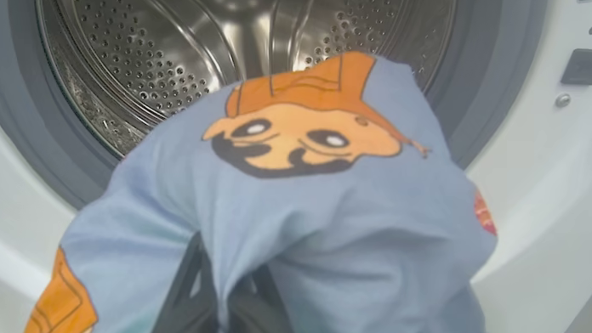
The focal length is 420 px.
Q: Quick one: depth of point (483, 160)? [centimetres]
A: It's 31.4 cm away.
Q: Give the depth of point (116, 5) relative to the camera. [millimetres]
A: That's 521 mm.
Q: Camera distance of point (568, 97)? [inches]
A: Somewhere near 11.5 in.
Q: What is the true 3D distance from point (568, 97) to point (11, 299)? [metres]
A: 0.415 m
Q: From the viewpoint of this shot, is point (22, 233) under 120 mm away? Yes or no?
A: No
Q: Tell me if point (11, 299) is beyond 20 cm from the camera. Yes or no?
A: Yes
